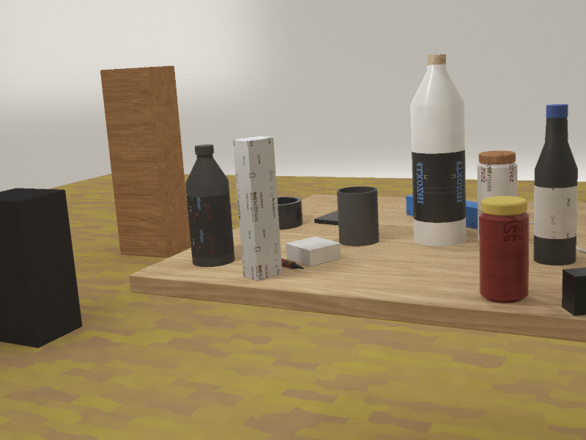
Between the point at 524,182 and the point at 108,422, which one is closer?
the point at 108,422

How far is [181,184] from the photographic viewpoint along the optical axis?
408.9 cm

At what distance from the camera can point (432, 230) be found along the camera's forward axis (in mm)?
1227

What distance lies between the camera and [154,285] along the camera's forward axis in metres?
1.153

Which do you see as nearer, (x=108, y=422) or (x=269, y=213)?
(x=269, y=213)

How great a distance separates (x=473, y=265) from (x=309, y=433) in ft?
3.557

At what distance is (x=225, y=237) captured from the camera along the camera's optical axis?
1.188 metres

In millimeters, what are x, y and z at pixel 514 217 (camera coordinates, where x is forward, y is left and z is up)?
(910, -273, 3)

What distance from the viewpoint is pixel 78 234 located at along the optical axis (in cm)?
471.5

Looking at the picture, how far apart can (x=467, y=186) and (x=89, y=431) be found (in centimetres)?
400.5

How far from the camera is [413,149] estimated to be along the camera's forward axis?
1.229 m

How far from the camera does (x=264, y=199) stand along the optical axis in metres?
1.085

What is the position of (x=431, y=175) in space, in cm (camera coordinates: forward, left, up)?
(120.7, -22.7, 7.2)

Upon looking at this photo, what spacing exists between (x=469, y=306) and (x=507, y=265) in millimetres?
70

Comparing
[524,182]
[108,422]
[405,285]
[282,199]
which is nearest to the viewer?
[405,285]

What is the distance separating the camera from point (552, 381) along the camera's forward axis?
2.253 metres

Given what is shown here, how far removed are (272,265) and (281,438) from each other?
3.432ft

